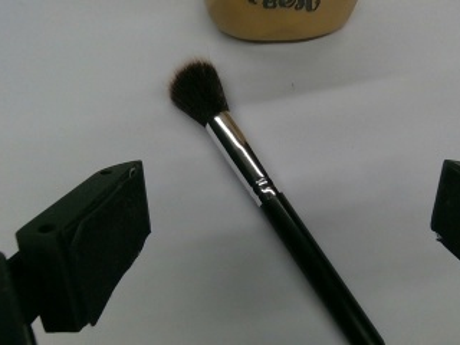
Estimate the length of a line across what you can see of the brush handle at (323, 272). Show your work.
Real size ≈ 1.0 cm
Opposite edges: (309, 282), (331, 268)
Apparent size = √((331 - 309)² + (282 - 268)²) = 26 px
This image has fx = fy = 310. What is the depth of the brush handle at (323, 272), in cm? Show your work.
Distance = focal length × real size / apparent size = 310 × 1.0 / 26 = 11.9 cm
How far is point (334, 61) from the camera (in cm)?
16.2
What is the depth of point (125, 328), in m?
0.123
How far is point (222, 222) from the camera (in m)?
0.136
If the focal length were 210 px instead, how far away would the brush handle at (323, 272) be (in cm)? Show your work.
Distance = focal length × real size / apparent size = 210 × 1.0 / 26 = 8.1 cm
